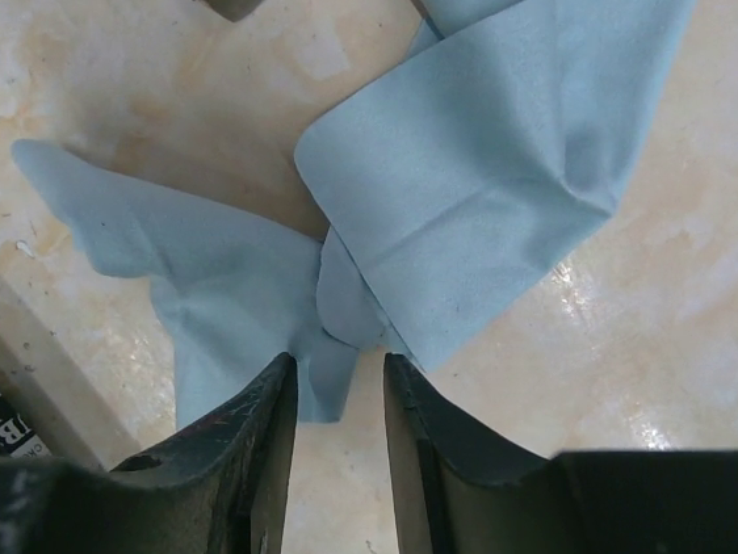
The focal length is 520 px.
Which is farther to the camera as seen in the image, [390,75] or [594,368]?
[594,368]

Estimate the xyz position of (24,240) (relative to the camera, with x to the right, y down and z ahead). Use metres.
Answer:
(-0.103, -0.011, 0.150)

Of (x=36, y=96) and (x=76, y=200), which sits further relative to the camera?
(x=36, y=96)

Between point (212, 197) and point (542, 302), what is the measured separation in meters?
0.102

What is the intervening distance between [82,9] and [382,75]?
0.268 feet

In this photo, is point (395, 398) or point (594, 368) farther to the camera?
point (594, 368)

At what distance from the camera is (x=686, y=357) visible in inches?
6.24

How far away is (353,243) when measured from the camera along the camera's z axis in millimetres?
140

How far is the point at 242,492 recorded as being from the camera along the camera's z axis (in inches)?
2.46

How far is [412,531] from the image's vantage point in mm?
82

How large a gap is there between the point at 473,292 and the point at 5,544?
12.9 cm

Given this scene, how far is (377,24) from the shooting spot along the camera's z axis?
0.445 feet

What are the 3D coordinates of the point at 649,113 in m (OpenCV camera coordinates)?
(0.072, -0.042, 0.135)

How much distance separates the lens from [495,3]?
0.409ft

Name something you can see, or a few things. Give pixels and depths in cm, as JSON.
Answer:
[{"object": "blue cloth", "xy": [487, 171], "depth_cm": 13.9}]

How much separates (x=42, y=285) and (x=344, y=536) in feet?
0.421

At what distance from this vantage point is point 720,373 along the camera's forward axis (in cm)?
16.0

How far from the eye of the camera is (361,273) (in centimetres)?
14.1
